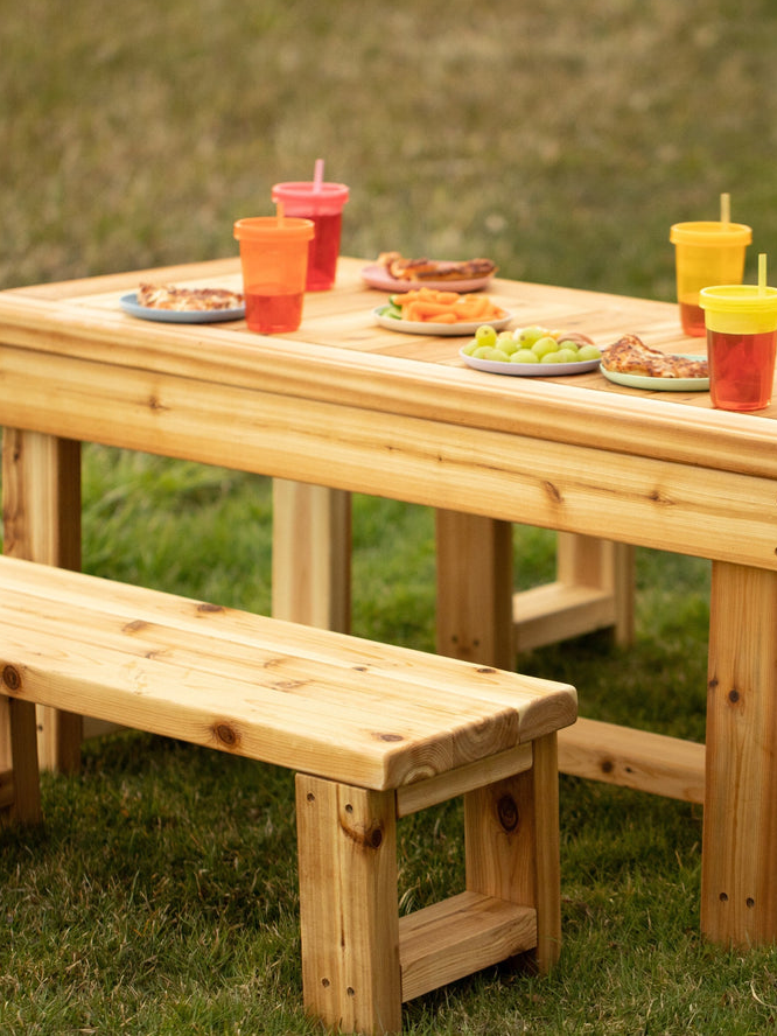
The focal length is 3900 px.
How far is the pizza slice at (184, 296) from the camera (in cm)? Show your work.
Edges: (137, 295), (244, 303)
Actual size ≈ 21.0 cm
Size in pixels = √((244 − 137)² + (303 − 295)²) = 107 px
Depth = focal length × actual size ÷ size in pixels = 3900 × 21.0 ÷ 107 = 765.4 cm
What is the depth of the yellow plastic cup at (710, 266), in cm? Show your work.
Edges: (701, 221), (701, 336)
Actual size ≈ 21.0 cm
Size in pixels = 336 − 221 = 115 px
Depth = focal length × actual size ÷ size in pixels = 3900 × 21.0 ÷ 115 = 712.2 cm
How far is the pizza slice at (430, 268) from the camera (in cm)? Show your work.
Edges: (379, 261), (496, 270)
Actual size ≈ 24.4 cm
Size in pixels = √((496 − 379)² + (270 − 261)²) = 117 px
Depth = focal length × actual size ÷ size in pixels = 3900 × 24.4 ÷ 117 = 813.3 cm
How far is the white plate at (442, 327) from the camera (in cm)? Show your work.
Edges: (377, 322), (510, 322)
Actual size ≈ 24.8 cm
Size in pixels = 510 − 377 = 133 px
Depth = focal length × actual size ÷ size in pixels = 3900 × 24.8 ÷ 133 = 727.2 cm
